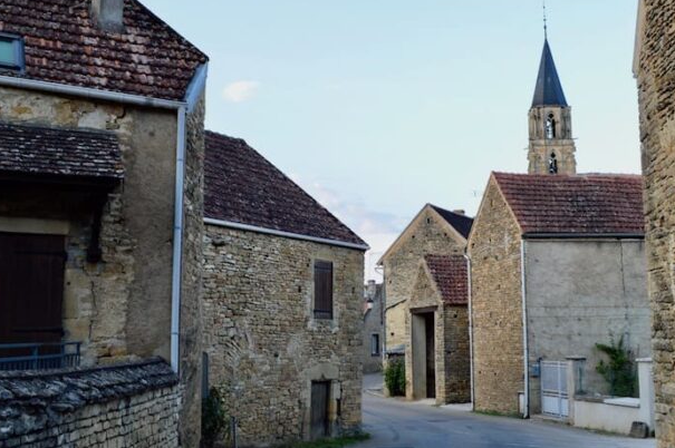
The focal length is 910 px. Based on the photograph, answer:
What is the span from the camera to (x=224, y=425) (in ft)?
58.4

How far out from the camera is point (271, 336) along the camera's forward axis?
19.9m

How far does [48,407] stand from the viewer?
25.8 ft

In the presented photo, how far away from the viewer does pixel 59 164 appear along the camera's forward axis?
1089 cm

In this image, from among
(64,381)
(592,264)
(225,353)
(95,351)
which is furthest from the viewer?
(592,264)

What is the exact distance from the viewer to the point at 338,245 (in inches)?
882

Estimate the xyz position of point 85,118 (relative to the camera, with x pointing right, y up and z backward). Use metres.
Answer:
(-3.27, 1.37, -11.89)

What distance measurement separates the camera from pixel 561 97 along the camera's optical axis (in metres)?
62.9

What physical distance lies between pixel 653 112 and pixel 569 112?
167 ft

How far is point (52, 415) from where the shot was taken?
25.9 ft

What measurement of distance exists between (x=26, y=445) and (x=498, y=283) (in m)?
22.1

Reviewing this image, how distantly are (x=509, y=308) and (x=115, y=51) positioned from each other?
696 inches

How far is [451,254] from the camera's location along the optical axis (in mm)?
38014

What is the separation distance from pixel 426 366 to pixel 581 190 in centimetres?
1084

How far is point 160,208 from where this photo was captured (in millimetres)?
11935

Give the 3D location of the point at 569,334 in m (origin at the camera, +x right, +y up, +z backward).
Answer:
(6.68, -3.19, -26.20)

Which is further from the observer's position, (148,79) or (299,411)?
(299,411)

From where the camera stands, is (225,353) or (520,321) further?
(520,321)

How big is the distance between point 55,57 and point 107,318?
3568mm

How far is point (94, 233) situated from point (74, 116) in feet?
5.39

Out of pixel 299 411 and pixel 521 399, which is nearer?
pixel 299 411

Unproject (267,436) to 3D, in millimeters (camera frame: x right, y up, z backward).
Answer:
(-1492, -4525, -19697)

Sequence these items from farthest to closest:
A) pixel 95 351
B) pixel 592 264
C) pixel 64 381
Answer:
1. pixel 592 264
2. pixel 95 351
3. pixel 64 381
